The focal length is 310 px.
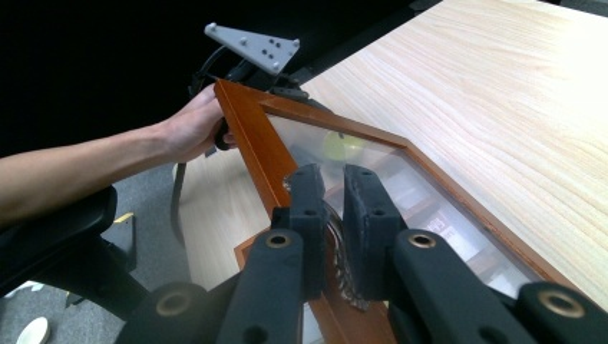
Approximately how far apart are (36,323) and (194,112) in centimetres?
160.1

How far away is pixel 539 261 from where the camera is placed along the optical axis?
0.728ft

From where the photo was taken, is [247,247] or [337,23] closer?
[247,247]

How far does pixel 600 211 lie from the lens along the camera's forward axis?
0.260 meters

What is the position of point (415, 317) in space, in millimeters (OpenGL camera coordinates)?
(23, -30, -64)

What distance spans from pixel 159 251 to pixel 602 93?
1491 millimetres

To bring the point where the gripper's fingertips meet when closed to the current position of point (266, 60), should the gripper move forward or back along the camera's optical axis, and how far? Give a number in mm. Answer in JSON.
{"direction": "forward", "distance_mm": 168}

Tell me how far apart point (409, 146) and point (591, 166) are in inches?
6.31

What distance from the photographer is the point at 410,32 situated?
0.509 metres

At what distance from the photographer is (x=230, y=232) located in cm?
39.0

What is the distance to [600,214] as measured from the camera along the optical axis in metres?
0.259

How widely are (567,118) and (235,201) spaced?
1.275 feet

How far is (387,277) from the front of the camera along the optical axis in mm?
79

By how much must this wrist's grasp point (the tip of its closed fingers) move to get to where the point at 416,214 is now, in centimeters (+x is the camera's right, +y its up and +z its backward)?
(8.8, -3.0, -15.4)

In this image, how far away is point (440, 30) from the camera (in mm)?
482

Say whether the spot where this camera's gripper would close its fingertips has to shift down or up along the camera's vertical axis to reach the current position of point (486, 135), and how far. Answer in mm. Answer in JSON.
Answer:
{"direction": "up", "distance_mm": 46}

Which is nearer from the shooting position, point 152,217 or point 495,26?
point 495,26

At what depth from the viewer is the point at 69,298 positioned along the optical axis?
138.8cm

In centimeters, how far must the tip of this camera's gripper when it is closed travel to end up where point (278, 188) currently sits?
3.7

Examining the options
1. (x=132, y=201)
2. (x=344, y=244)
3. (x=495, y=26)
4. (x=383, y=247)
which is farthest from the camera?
(x=132, y=201)

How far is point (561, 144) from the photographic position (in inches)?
12.05

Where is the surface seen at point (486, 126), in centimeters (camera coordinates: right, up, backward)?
(20.6, 5.0, -34.9)

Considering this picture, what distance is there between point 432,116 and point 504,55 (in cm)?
13.3

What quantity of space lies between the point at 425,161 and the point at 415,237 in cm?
25.6

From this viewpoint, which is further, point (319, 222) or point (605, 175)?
point (605, 175)

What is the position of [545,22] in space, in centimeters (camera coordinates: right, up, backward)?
(32.3, 19.9, -41.3)

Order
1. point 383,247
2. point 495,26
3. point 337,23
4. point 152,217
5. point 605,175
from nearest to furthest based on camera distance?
point 383,247 < point 605,175 < point 495,26 < point 337,23 < point 152,217
